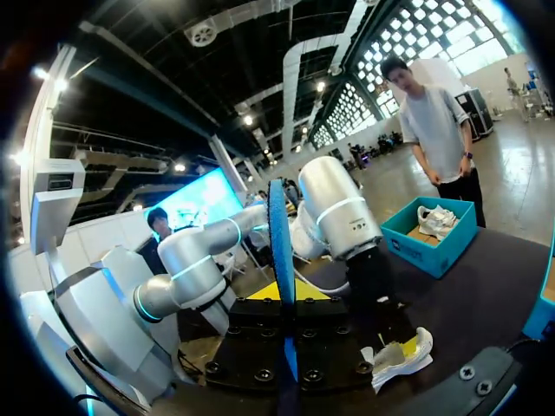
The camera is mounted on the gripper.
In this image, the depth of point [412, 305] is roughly forty-four centimetres.
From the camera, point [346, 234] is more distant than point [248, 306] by nineteen centimetres.
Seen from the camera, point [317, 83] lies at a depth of five hundred eighty-five centimetres.
